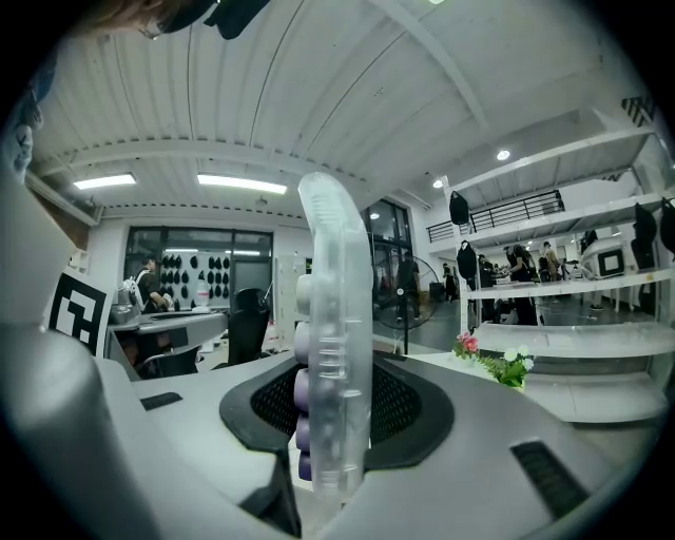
Would the spot at column 290, row 239 be more than 9 m from the camera in this shot? True or false?
false
I'm checking: the spot at column 261, row 313 further than 0.6 m from the camera? True or false?
true
In this picture, how far from the camera is the spot at column 262, row 199 in metres? Number only.
2.18
